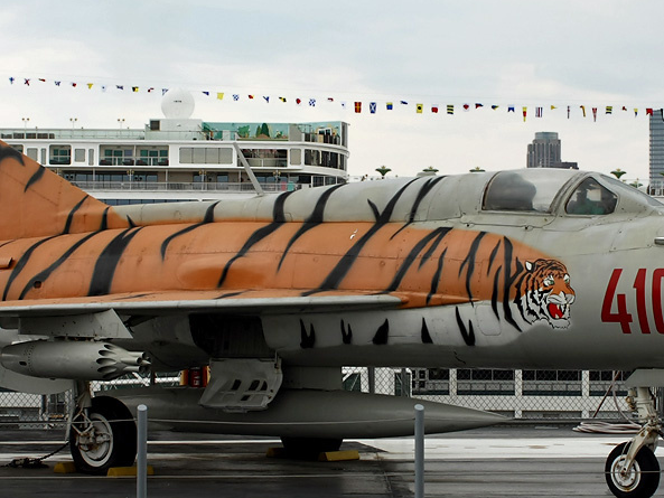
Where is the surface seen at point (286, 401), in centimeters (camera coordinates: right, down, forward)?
(-53, 179, 1371)

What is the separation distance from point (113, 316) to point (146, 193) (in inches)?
1840

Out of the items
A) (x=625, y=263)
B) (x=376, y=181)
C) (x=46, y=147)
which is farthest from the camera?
(x=46, y=147)

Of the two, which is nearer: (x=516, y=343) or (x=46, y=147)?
(x=516, y=343)

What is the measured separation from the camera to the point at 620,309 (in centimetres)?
1103

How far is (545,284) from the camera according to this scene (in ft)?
37.9

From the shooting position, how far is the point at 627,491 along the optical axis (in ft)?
36.7

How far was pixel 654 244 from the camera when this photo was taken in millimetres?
11092

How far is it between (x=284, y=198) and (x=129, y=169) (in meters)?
51.5

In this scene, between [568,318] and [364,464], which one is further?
[364,464]

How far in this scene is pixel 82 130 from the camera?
67986mm

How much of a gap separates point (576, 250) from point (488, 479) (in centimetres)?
297

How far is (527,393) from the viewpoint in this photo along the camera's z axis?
4991 cm

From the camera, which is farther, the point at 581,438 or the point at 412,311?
the point at 581,438

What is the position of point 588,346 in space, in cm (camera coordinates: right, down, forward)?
(252, 96, 1139)

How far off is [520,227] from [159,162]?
5576 cm

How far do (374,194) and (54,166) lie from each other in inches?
2116

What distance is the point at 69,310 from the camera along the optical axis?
13.2m

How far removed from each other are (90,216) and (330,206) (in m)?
3.87

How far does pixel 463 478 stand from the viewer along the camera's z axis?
12999mm

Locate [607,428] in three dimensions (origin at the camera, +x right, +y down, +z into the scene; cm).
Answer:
(308, 200, 1295)

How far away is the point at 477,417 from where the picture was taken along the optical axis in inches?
466

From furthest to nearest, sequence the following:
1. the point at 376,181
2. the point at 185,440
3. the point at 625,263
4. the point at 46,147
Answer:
1. the point at 46,147
2. the point at 185,440
3. the point at 376,181
4. the point at 625,263
